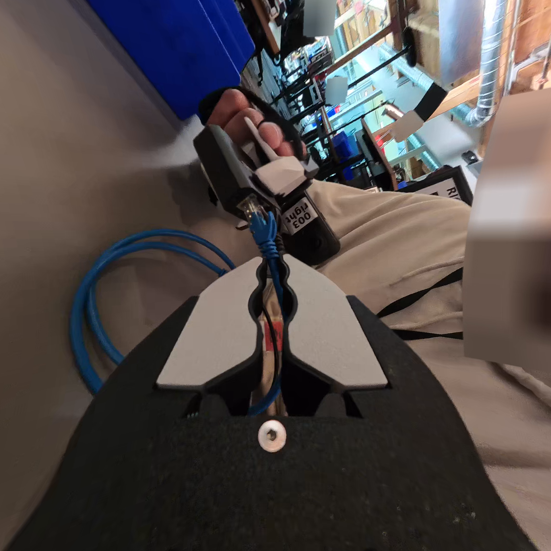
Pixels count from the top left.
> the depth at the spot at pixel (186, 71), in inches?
10.7 in
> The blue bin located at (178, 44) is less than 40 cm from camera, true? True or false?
True
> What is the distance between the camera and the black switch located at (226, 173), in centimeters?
13.0 cm
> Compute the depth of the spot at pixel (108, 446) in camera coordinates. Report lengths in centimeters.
5.1 cm
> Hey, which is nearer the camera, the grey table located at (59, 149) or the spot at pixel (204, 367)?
The spot at pixel (204, 367)
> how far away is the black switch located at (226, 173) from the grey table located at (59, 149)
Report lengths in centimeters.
14.3 cm
